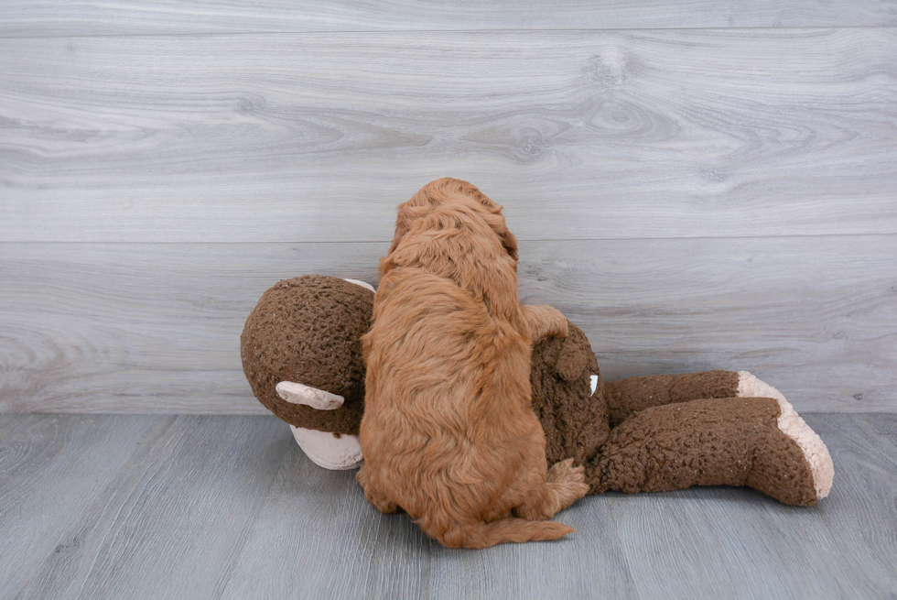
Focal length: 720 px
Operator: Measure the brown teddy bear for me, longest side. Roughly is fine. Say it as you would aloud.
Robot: Fifty-two centimetres.
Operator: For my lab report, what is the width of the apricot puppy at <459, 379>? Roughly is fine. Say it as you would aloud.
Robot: Sixteen centimetres.
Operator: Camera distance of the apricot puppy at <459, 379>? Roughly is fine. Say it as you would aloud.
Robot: Fifty-three centimetres.
